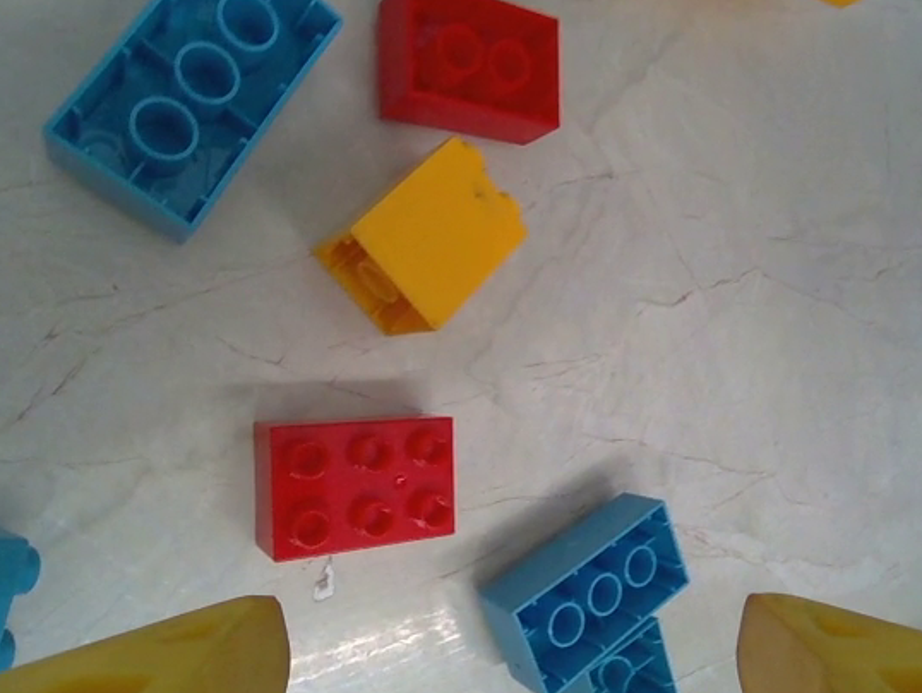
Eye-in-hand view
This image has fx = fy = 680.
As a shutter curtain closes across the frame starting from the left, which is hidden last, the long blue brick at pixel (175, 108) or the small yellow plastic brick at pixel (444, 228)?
The small yellow plastic brick
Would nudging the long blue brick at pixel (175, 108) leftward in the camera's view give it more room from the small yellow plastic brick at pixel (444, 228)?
Yes
